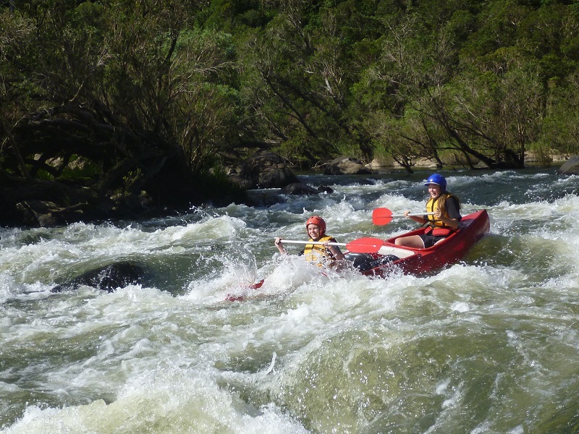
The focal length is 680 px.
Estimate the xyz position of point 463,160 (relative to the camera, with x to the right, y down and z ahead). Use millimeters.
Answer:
(6376, -2057, 25050)

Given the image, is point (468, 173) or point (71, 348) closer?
point (71, 348)

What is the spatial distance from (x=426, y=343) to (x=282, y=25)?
29.1 metres

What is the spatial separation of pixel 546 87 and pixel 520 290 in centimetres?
2385

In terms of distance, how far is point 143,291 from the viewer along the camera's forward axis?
25.8 feet

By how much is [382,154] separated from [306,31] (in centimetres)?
849

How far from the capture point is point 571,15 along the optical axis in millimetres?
32896

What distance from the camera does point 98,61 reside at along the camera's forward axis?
1371 cm

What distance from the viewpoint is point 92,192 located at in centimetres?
1391

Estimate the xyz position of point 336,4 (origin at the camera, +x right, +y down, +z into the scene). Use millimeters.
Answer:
(3353, -15293, 48865)

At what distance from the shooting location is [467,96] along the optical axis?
2375cm

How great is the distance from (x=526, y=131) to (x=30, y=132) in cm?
1706

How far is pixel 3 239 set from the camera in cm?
1198

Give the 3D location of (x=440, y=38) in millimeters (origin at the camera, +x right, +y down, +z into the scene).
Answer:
(5645, -6682, 25556)

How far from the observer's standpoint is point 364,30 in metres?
41.5

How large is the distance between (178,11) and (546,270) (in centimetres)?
1097

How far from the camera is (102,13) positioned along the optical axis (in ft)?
48.0

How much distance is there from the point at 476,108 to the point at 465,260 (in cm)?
1582

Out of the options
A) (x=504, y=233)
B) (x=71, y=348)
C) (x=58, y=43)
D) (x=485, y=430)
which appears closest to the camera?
(x=485, y=430)

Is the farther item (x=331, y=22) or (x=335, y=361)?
(x=331, y=22)

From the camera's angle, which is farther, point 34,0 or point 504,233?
point 34,0

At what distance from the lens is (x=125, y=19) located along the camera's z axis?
47.9ft

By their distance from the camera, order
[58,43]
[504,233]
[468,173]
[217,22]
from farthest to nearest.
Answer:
[217,22] → [468,173] → [58,43] → [504,233]
